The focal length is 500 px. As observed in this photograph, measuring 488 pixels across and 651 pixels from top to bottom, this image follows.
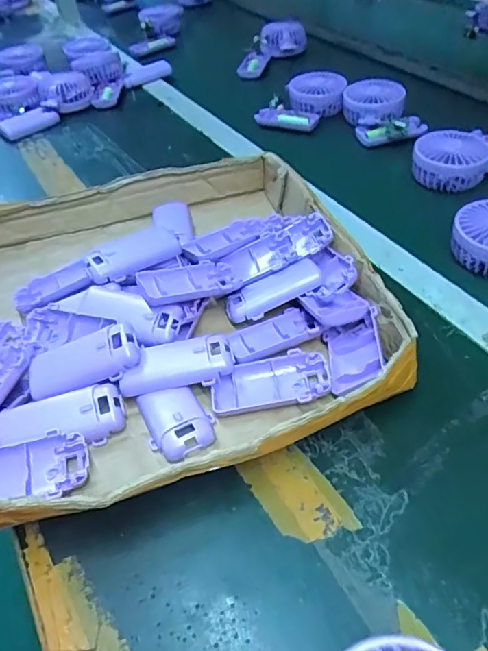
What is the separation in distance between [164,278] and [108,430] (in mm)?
151

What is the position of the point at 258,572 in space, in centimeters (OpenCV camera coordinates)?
(0.9, 15.9, 32.2)

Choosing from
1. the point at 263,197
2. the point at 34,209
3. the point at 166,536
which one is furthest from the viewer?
the point at 263,197

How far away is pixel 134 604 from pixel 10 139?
782 millimetres

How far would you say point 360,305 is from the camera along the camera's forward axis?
427mm

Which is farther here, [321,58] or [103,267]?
[321,58]

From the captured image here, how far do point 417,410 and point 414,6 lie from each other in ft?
4.275

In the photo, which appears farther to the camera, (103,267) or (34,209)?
(34,209)

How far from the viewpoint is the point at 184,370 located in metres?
0.406

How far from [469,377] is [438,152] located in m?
0.324

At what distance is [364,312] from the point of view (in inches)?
16.67

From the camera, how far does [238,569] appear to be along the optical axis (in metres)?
0.325

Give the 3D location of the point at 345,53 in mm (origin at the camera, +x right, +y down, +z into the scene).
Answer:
(203, -546, 1003)

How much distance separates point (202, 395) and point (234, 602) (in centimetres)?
15.7

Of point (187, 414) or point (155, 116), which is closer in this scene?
point (187, 414)

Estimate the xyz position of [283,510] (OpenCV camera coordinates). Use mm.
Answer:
(28, 130, 351)

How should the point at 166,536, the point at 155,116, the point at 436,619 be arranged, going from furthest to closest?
the point at 155,116 > the point at 166,536 > the point at 436,619

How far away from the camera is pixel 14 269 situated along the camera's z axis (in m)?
0.552

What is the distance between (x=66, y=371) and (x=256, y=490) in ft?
0.590

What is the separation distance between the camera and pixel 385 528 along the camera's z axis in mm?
339

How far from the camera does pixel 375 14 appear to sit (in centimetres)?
134.6

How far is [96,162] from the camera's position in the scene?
2.556 feet

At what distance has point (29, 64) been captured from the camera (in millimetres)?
1008
